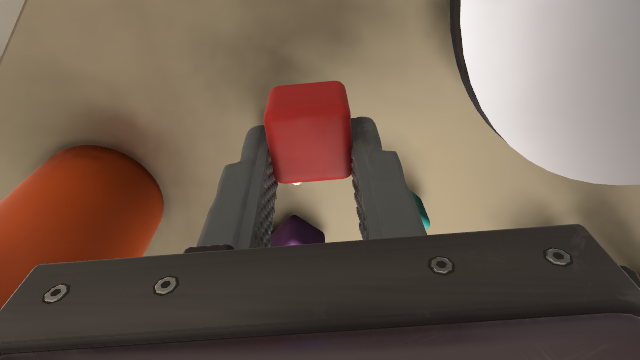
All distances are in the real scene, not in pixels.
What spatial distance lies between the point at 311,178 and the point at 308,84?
0.120ft

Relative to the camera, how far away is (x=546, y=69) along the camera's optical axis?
155 millimetres

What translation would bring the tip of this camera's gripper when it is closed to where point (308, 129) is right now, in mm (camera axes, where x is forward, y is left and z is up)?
(-30, 1, 2)

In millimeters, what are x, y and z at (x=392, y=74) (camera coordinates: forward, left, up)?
(214, -40, 58)

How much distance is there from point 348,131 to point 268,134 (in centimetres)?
2.8

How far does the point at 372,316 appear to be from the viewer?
0.06m

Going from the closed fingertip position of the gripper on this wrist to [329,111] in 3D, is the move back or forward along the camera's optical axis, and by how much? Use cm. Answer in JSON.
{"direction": "back", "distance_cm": 3.2}

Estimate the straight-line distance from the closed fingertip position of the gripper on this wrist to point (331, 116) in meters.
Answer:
0.03

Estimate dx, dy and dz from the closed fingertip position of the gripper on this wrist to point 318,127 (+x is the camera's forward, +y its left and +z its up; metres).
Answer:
(-0.030, -0.003, 0.002)

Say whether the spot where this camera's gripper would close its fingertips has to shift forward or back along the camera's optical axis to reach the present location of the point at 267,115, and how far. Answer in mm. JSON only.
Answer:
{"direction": "back", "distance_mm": 31}

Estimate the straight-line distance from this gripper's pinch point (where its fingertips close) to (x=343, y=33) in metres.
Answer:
0.07

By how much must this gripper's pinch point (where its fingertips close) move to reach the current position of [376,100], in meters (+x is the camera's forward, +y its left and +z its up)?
(0.059, -0.035, 0.030)

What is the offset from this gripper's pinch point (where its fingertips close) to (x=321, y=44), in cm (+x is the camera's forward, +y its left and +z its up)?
(4.2, -0.4, 5.5)

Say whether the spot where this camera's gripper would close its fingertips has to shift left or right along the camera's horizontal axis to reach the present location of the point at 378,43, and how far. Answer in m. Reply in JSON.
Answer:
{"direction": "right", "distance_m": 0.034}

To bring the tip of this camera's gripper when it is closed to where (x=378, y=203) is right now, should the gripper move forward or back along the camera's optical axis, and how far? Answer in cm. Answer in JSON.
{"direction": "back", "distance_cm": 5.6}

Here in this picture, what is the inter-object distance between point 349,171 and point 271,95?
0.132ft

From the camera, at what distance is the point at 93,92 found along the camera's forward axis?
0.712 feet

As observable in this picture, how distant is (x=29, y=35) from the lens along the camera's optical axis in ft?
0.66

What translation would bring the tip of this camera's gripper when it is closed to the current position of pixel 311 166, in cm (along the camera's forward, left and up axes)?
(-2.2, 0.0, -1.1)

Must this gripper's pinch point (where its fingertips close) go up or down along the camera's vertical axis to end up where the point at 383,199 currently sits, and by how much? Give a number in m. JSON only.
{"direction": "down", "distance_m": 0.021}
